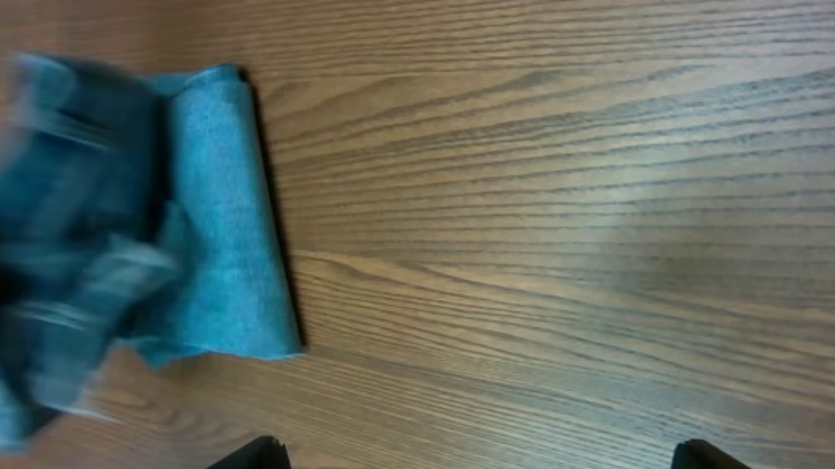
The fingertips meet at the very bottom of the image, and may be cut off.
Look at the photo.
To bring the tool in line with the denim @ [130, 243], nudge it left.
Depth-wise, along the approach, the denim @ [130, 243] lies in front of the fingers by 265 millimeters.
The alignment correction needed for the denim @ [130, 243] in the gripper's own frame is 251 millimeters left and 55 millimeters down.
